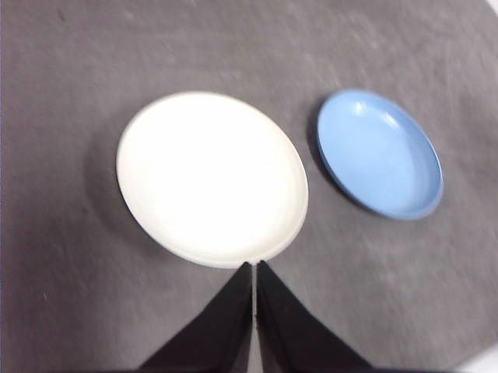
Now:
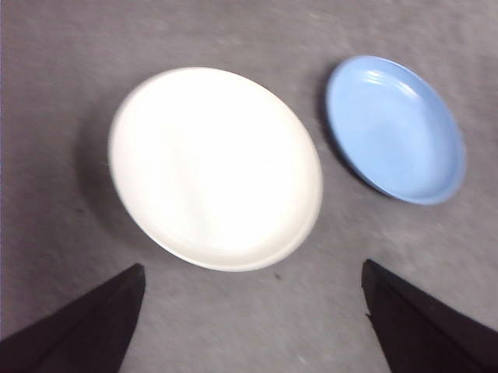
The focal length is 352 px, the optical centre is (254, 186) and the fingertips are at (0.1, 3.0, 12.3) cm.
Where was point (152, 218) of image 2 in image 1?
[150, 218]
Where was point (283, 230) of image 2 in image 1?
[271, 235]
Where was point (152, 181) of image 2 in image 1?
[153, 187]
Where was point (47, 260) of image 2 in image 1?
[50, 252]
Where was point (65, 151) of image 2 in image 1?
[76, 158]
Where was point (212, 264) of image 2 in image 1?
[202, 259]
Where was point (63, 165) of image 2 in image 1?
[73, 169]
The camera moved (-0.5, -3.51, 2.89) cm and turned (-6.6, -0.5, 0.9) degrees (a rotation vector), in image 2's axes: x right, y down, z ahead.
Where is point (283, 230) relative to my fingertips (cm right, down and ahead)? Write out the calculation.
Same point in image 1: (271, 235)
Lens distortion: small
With the camera's turn undone = (271, 235) rotated by (6.6, 0.5, -0.9) degrees = (274, 194)
Shift in y = 194 - 230 = -36 px
Pixels from centre = 194 - 186 = 8 px
Depth = (focal length × move down - pixels from centre × move ahead) / shift = (352 × (-3.51) - 8 × 2.89) / (-36) = (-1235.52 - 23.12) / (-36) = -1258.64 / (-36) = 35.0 cm
Right of the camera = (x - centre x) × depth / focal length = (283 - 254) × 35.0 / 352 = 2.9 cm
Down from the camera = (y - centre y) × depth / focal length = (230 - 186) × 35.0 / 352 = 4.4 cm
Offset = (right, down, depth) - fingertips = (2.9, 4.4, 35.0) - (0.1, 3.0, 12.3) = (2.8, 1.4, 22.7) cm
Between the fingers? no
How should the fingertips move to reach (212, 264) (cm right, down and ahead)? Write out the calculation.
Same point in image 1: (202, 259)
Lens distortion: small
With the camera's turn undone = (202, 259) rotated by (6.6, 0.5, -0.9) degrees = (207, 218)
Shift in y = 218 - 264 = -46 px
Pixels from centre = 218 - 186 = 32 px
Depth = (focal length × move down - pixels from centre × move ahead) / shift = (352 × (-3.51) - 32 × 2.89) / (-46) = (-1235.52 - 92.48) / (-46) = -1328 / (-46) = 28.9 cm
Right of the camera = (x - centre x) × depth / focal length = (212 - 254) × 28.9 / 352 = -3.4 cm
Down from the camera = (y - centre y) × depth / focal length = (264 - 186) × 28.9 / 352 = 6.4 cm
Offset = (right, down, depth) - fingertips = (-3.4, 6.4, 28.9) - (0.1, 3.0, 12.3) = (-3.5, 3.4, 16.6) cm
Between the fingers? no
